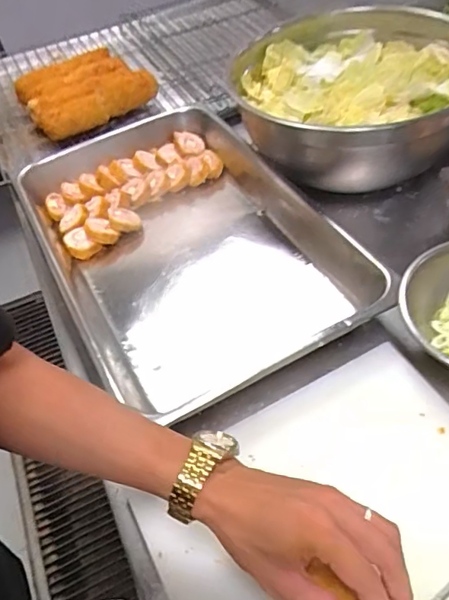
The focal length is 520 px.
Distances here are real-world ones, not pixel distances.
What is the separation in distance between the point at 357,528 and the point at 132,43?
1.171 m

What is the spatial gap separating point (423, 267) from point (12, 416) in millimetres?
442

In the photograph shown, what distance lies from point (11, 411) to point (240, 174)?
1.874 ft

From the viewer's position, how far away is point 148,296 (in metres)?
0.696

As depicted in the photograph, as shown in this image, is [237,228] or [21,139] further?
[21,139]

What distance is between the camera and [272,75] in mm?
842

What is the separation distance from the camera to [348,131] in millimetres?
625

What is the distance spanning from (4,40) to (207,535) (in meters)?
2.103

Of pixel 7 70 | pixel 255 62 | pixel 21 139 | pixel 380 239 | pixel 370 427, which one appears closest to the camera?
pixel 370 427

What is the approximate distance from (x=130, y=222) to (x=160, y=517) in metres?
0.443

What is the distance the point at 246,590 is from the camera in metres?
0.414

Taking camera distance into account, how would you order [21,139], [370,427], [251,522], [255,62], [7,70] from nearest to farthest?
[251,522], [370,427], [255,62], [21,139], [7,70]

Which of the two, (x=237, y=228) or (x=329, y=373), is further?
(x=237, y=228)

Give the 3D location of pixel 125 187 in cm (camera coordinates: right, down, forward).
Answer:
(-15.4, -17.5, 83.5)

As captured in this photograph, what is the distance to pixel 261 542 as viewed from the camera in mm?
340

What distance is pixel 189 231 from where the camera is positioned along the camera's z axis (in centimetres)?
77.9

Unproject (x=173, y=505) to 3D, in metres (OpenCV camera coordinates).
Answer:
(-0.038, 0.150, 0.374)

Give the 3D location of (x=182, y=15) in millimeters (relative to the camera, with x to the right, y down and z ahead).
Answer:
(-97, -661, 1271)

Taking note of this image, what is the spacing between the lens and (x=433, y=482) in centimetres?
45.6

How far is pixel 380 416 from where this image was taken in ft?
1.670

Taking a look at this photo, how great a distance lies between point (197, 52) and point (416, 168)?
0.622 m

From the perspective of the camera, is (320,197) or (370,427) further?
(320,197)

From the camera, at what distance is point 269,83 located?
84.9 centimetres
